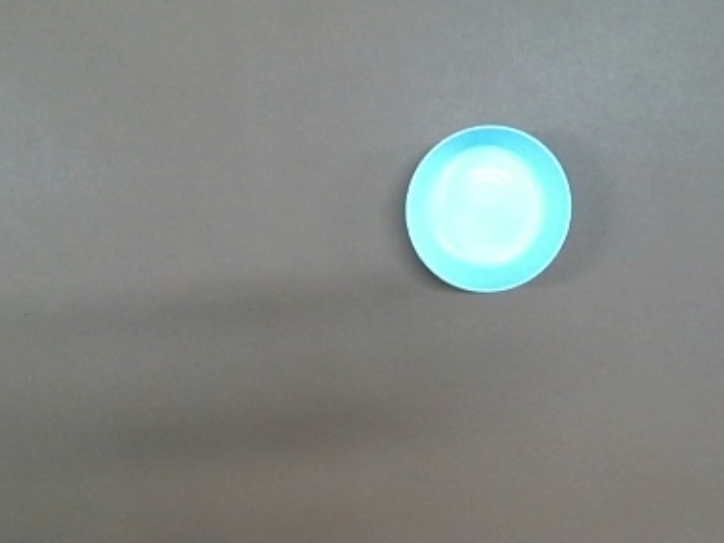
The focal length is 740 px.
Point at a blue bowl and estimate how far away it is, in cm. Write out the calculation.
Location: (489, 197)
Endpoints: (405, 208), (570, 208)
Size in the image = 570 − 405 = 165 px
Actual size ≈ 12.2 cm
Distance = focal length × actual size / size in the image = 740 × 12.2 / 165 = 54.7 cm
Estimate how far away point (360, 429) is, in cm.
62.5
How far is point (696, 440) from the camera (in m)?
0.602
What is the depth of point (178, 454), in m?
0.643
